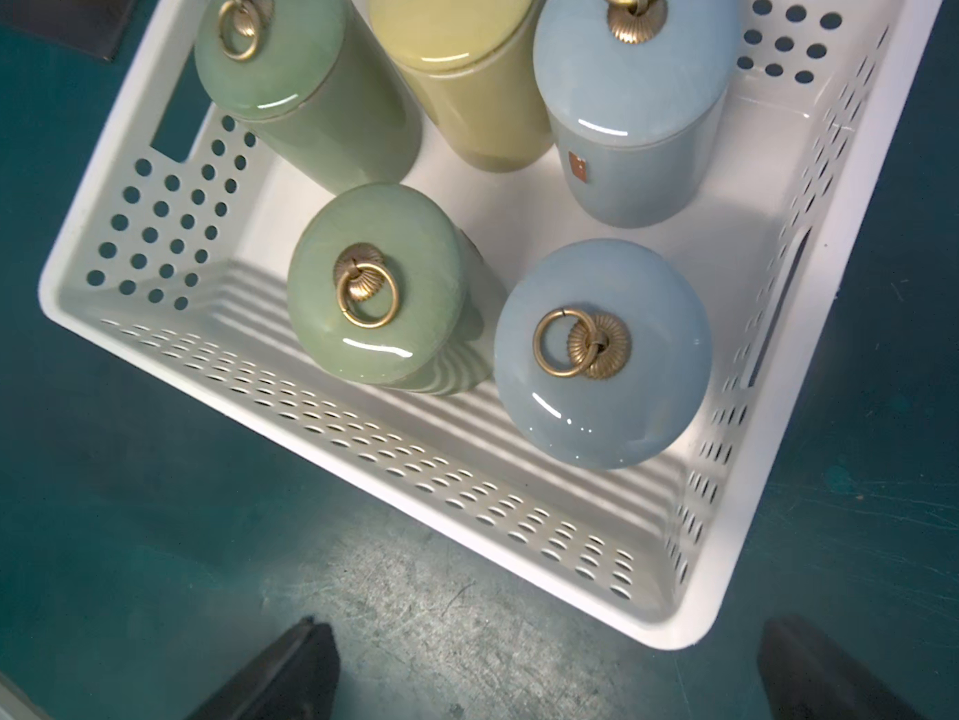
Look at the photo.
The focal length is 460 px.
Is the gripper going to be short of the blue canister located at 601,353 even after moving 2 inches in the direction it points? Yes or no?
Yes
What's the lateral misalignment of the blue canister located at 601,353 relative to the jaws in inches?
0.8 inches right
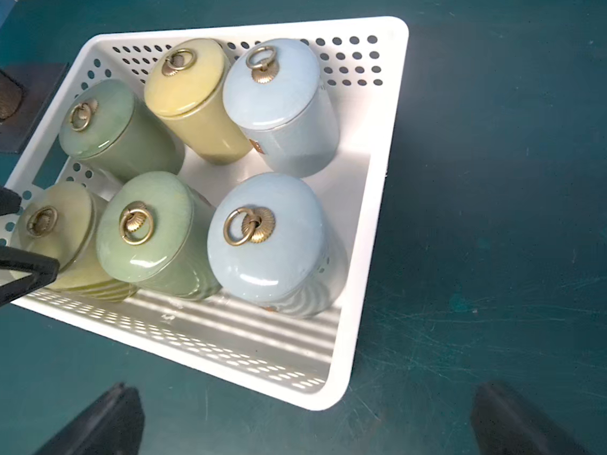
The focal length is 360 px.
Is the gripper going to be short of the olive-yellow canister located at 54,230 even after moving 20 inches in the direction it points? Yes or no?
No
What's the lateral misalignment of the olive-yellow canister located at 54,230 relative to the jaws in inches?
7.6 inches left
